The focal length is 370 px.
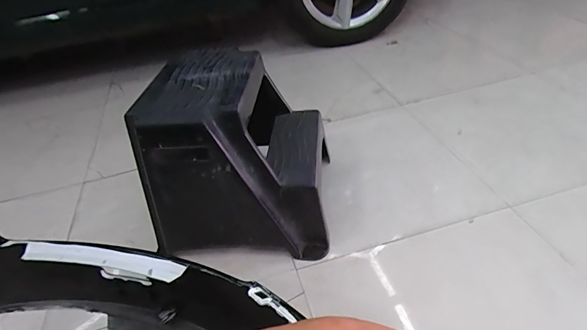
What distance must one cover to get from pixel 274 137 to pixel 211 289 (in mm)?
545

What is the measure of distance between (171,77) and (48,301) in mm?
536

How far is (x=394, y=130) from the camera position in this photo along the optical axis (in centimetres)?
130.6

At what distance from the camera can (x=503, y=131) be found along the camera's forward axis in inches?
48.86

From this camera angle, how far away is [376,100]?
1.522 m

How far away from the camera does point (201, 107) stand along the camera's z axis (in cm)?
77.7

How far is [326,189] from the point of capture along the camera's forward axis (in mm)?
1109

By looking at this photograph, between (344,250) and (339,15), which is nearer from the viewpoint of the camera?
(344,250)

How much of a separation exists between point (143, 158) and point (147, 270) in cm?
41.8

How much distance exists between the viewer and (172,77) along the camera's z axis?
90.0 centimetres

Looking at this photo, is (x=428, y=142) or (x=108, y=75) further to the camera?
(x=108, y=75)

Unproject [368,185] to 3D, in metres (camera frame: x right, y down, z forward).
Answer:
(0.227, 0.062, 1.111)

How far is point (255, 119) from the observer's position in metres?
1.065

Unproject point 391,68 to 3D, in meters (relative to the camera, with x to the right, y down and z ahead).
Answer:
(0.521, -0.514, 1.970)

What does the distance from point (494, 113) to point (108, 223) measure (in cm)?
133.5

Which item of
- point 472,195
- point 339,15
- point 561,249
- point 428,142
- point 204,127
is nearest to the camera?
point 204,127

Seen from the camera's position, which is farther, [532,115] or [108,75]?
[108,75]

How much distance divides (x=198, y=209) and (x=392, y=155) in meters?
0.646

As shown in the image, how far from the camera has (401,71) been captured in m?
2.028

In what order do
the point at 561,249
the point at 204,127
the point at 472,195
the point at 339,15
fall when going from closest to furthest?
the point at 204,127
the point at 561,249
the point at 472,195
the point at 339,15

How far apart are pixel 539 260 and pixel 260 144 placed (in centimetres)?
78.5

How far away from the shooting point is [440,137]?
4.109 ft

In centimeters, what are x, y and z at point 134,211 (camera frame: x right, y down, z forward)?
(-47.8, 14.0, 111.0)
